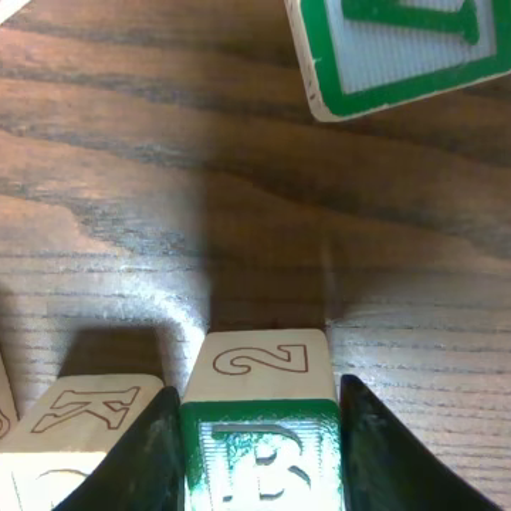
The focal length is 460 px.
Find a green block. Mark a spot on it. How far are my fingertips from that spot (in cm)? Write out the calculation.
Where the fingertips would meet: pixel (247, 422), depth ≈ 9.5 cm
Green block: pixel (263, 444), depth ≈ 8.3 cm
Forward = object depth − fingertip depth = 8.3 − 9.5 = -1.2 cm
Right of the fingertips ≈ 0.3 cm
Down from the fingertips ≈ 0.0 cm
Straight-line distance = √(forward² + right² + down²) = √((-1.2)² + 0.3² + 0.0²) = 1.2 cm
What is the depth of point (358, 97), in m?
0.070
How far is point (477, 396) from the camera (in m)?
0.114
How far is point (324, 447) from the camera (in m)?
0.082
